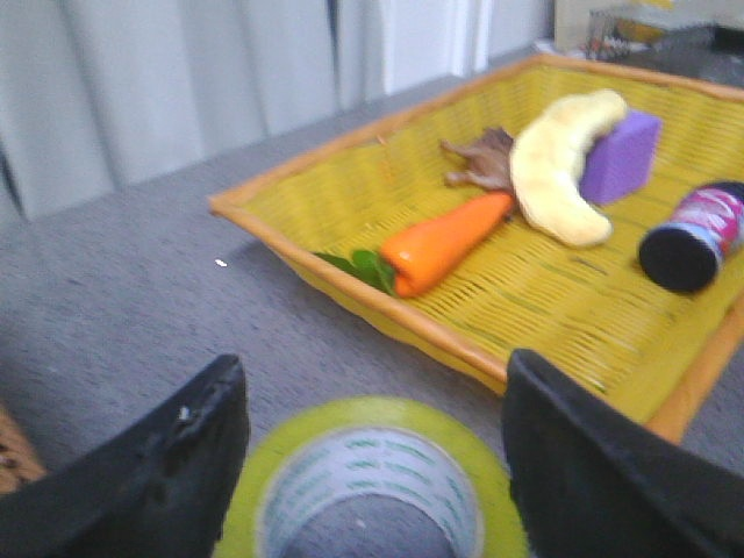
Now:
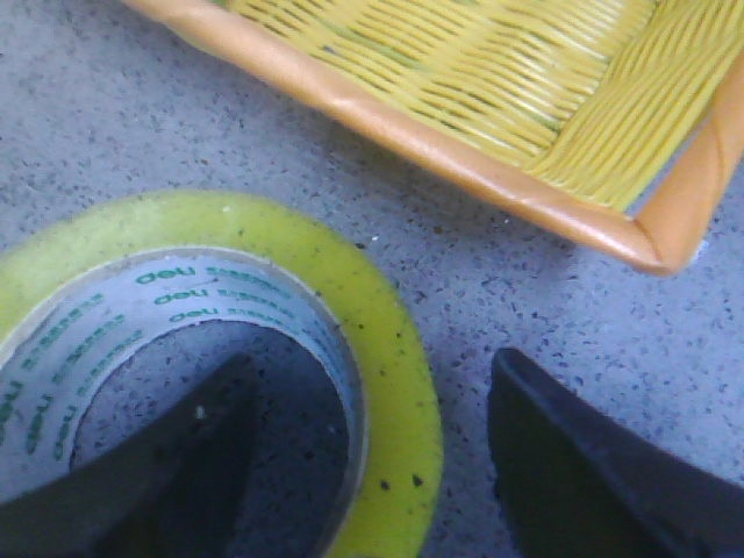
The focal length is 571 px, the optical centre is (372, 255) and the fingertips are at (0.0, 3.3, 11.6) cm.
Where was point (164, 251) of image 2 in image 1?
[366, 426]
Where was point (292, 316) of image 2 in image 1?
[430, 483]
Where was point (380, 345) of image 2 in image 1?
[489, 488]
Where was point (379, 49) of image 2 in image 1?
[484, 335]
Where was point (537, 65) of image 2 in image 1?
[591, 353]
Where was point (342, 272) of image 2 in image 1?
[466, 446]
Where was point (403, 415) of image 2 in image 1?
[503, 529]
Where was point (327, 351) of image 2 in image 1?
[452, 503]
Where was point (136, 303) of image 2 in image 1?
[338, 465]
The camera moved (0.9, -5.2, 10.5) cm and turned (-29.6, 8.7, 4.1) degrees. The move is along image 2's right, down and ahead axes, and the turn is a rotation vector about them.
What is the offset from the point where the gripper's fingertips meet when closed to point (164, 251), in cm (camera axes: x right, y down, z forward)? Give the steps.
Same point in image 1: (366, 426)
Lens distortion: small
Corrected for the turn = (366, 426) rotated by (29.6, -8.7, -4.1) degrees = (279, 127)
Disparity in y = 127 - 251 = -124 px
Pixels from centre = 127 - 255 = -128 px
Depth = (focal length * move down - pixels from centre * move ahead) / disparity = (571 * (-5.2) - (-128) * 10.5) / (-124) = (-2969.2 - (-1344)) / (-124) = -1625.2 / (-124) = 13.1 cm
Right of the camera = (x - centre x) * depth / focal length = (164 - 372) * 13.1 / 571 = -4.8 cm
Down from the camera = (y - centre y) * depth / focal length = (251 - 255) * 13.1 / 571 = -0.1 cm
Offset = (right, down, depth) - fingertips = (-4.8, -0.1, 13.1) - (0.0, 3.3, 11.6) = (-4.8, -3.4, 1.5) cm
Would the fingertips close on that exact spot? no
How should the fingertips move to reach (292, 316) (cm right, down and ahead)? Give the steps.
Same point in image 1: (430, 483)
Lens distortion: small
Corrected for the turn = (430, 483) rotated by (29.6, -8.7, -4.1) degrees = (345, 175)
Disparity in y = 175 - 316 = -141 px
Pixels from centre = 175 - 255 = -80 px
Depth = (focal length * move down - pixels from centre * move ahead) / disparity = (571 * (-5.2) - (-80) * 10.5) / (-141) = (-2969.2 - (-840)) / (-141) = -2129.2 / (-141) = 15.1 cm
Right of the camera = (x - centre x) * depth / focal length = (292 - 372) * 15.1 / 571 = -2.1 cm
Down from the camera = (y - centre y) * depth / focal length = (316 - 255) * 15.1 / 571 = 1.6 cm
Offset = (right, down, depth) - fingertips = (-2.1, 1.6, 15.1) - (0.0, 3.3, 11.6) = (-2.1, -1.7, 3.5) cm
Would the fingertips close on that exact spot? no
